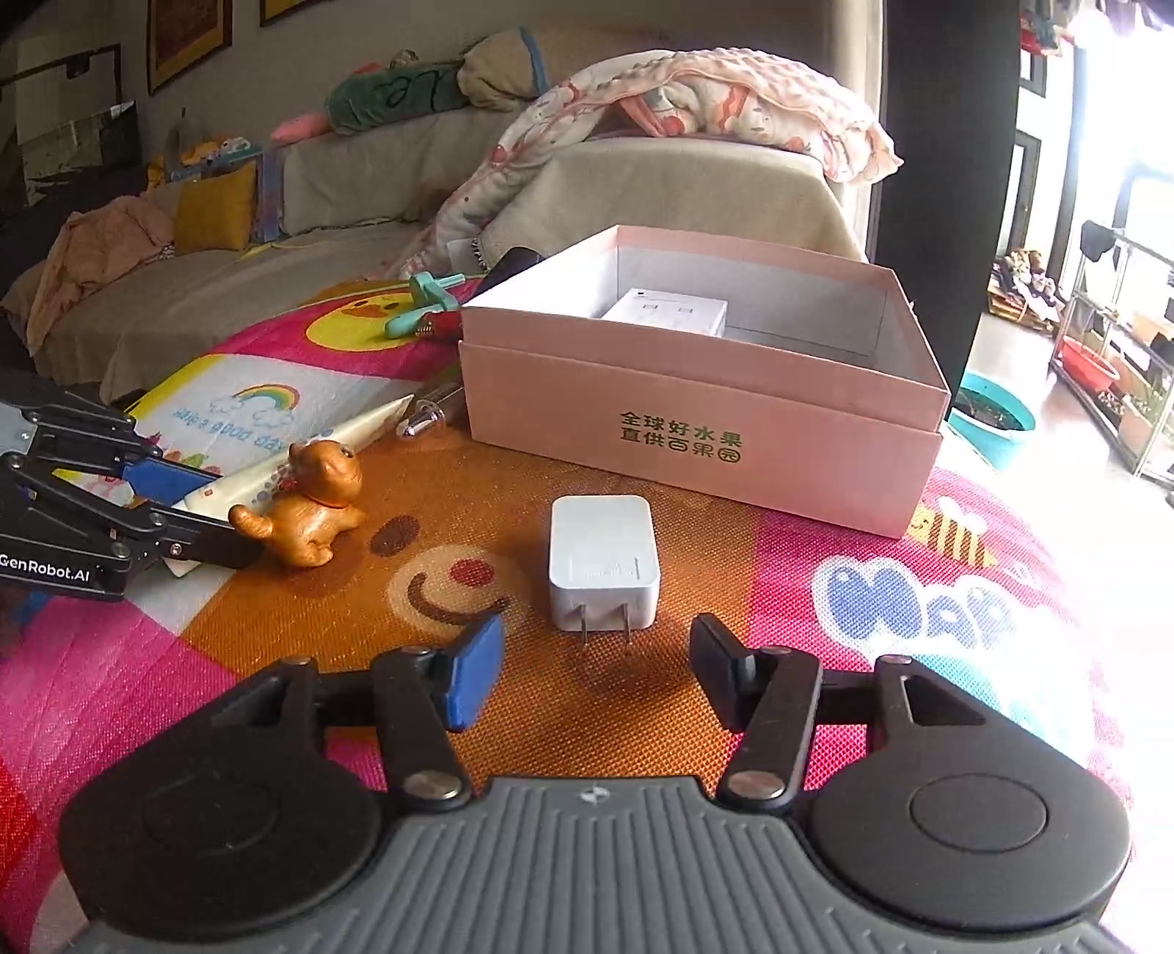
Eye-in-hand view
To place the dog at the box near [696, 434], which direction across the image would it travel, left or right?
right
how far and which way, in camera directions (left/right, up/down, forward/back), is the tube near [271, 473] from the charger near [603, 562]? (in centimetres) Positive means right and down and forward.
(-13.6, -2.9, 3.1)
Is the charger too wide to be grasped by fingers that can open only to 4.5 cm? Answer yes or no.
No.
